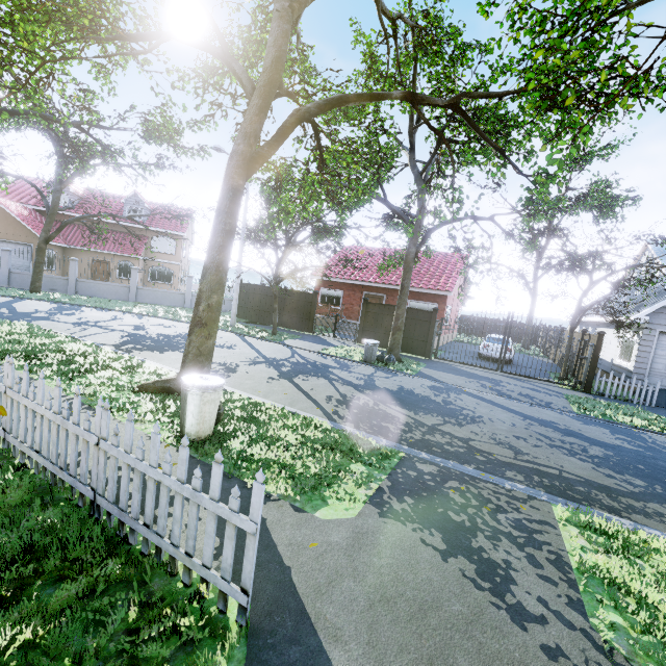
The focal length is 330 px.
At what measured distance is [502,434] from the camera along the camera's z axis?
7.89m

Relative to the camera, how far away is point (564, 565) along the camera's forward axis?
3705 mm

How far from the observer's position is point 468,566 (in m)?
3.45

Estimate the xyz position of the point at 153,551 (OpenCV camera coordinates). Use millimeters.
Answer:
(-1656, 2011, 3072)

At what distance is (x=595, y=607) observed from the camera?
320cm

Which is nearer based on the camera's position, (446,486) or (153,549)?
(153,549)

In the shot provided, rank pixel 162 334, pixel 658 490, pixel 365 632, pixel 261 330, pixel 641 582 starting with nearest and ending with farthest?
pixel 365 632 → pixel 641 582 → pixel 658 490 → pixel 162 334 → pixel 261 330

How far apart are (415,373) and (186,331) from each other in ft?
34.8

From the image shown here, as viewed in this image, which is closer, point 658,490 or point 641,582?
point 641,582

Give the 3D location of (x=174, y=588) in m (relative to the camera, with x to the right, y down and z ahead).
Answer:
(-1.28, 2.06, 2.69)

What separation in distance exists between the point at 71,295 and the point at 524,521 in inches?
1107

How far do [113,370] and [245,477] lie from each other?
5.54 meters

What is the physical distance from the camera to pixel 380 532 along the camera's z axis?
3768mm

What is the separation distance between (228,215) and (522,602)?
23.4ft

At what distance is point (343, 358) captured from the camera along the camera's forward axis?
14555 millimetres

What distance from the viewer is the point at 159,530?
2924 mm

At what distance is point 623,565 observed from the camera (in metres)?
3.90

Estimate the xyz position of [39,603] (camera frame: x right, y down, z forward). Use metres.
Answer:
(-2.15, 1.97, 2.43)

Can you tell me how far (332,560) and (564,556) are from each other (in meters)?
2.79

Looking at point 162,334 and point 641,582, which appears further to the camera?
point 162,334

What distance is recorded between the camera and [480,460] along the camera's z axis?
6.32 meters

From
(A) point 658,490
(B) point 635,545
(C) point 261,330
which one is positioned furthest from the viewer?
(C) point 261,330

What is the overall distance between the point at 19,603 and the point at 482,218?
18.2m
